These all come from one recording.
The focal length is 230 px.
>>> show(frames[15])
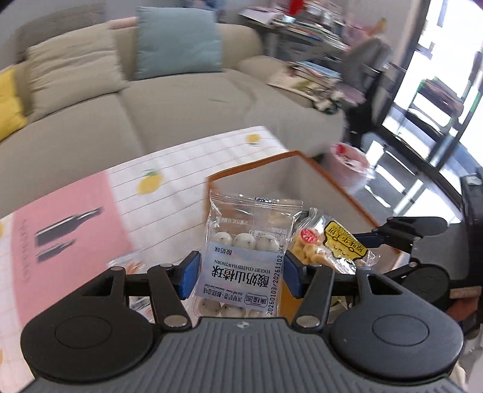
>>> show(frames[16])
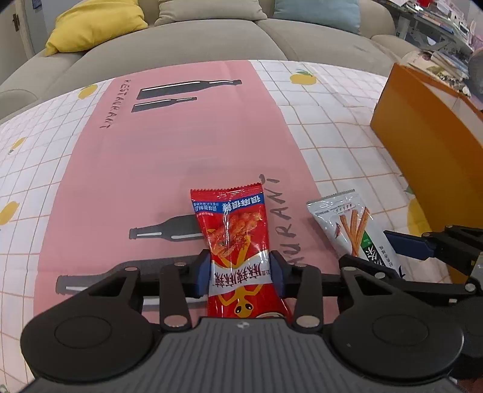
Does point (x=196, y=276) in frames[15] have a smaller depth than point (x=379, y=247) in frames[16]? yep
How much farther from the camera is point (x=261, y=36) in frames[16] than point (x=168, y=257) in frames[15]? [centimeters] 18.1
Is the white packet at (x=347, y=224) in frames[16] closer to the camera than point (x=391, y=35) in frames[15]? yep
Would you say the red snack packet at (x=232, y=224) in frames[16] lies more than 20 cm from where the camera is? nope
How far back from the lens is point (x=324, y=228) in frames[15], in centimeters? 21.4
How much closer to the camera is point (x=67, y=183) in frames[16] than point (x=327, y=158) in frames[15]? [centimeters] 86.3
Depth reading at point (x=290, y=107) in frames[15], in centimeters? 90.1
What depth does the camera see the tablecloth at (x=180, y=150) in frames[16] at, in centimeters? 24.1
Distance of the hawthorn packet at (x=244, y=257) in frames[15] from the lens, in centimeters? 13.6
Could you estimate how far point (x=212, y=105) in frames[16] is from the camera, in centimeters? 29.7
